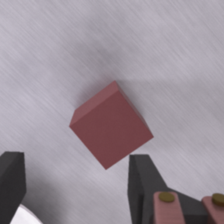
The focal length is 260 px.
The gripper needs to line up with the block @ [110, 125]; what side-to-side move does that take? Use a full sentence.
The side-to-side move that centers the gripper on the block @ [110, 125] is 0.6in right.
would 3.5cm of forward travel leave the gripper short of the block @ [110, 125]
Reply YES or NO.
YES
